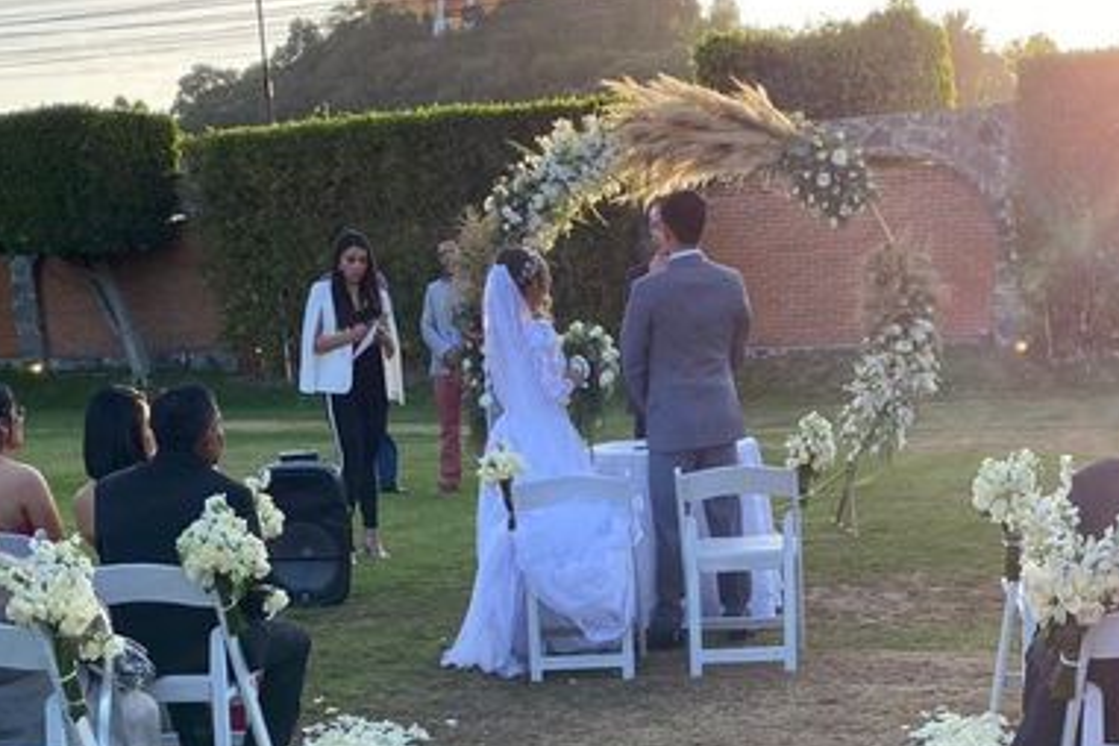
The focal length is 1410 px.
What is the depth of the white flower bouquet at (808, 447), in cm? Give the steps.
Edges: (810, 410), (810, 494)
Actual span: about 40.2 cm
Apparent span = 494 - 410 = 84 px
Depth = focal length * actual span / apparent span = 1410 * 40.2 / 84 = 674.8 cm
